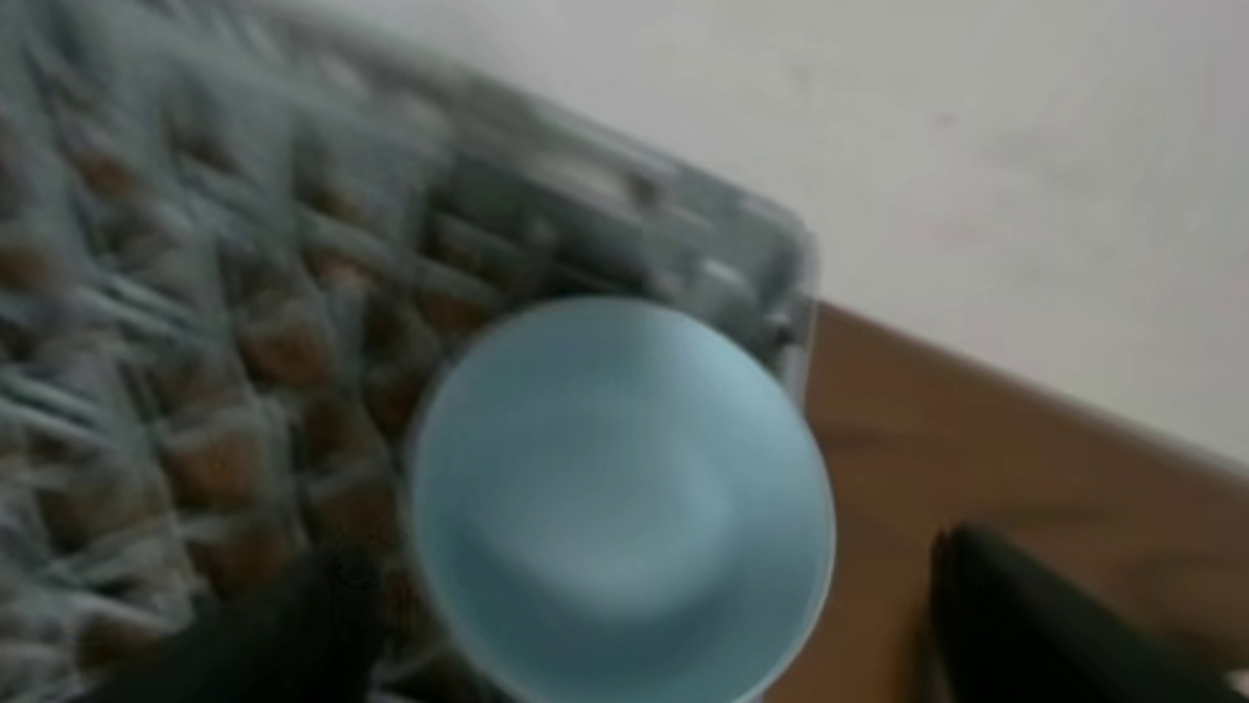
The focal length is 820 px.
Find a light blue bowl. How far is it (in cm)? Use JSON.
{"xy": [623, 497], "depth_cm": 26.2}
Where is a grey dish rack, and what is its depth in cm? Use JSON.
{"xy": [202, 207], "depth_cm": 35.2}
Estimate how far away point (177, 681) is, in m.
0.065
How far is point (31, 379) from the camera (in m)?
0.297
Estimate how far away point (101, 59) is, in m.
0.351
